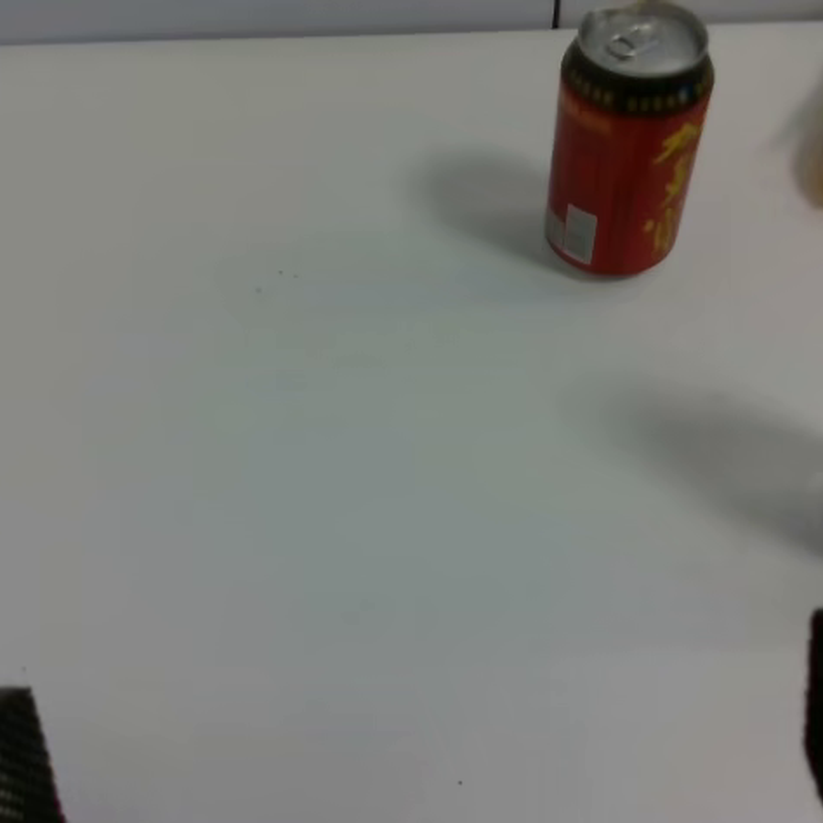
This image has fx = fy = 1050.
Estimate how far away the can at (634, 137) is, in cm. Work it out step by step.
True size ≈ 5.9 cm
Edge pixels: (556, 129), (697, 145)
Apparent size = √((697 - 556)² + (145 - 129)²) = 142 px
Depth = focal length · true size / apparent size = 1050 · 5.9 / 142 = 43.6 cm
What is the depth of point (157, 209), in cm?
52.7
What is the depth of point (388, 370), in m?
0.464
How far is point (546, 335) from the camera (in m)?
0.478
